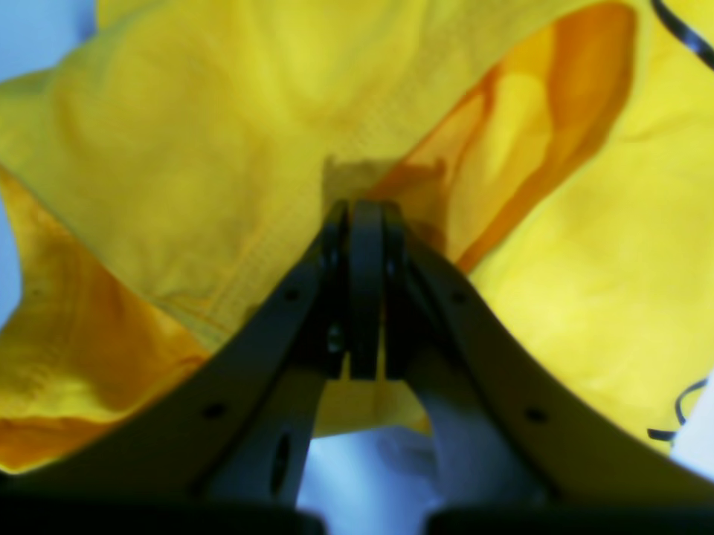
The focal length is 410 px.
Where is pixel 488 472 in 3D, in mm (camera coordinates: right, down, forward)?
(20, 31, 60)

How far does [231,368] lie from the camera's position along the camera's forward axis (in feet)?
0.220

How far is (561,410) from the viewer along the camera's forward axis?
0.058 meters

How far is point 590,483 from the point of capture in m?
0.047

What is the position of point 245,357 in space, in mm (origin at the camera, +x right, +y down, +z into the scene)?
(-19, 15, 69)

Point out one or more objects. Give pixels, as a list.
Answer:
- T-shirt (639, 282)

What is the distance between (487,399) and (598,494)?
0.018 m

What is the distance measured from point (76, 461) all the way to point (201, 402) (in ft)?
0.052

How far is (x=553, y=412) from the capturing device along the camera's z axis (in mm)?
58

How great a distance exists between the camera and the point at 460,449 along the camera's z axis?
0.071m

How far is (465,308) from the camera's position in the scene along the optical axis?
0.079 metres

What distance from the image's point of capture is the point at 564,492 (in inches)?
1.79

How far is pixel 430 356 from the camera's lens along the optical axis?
8.1 centimetres
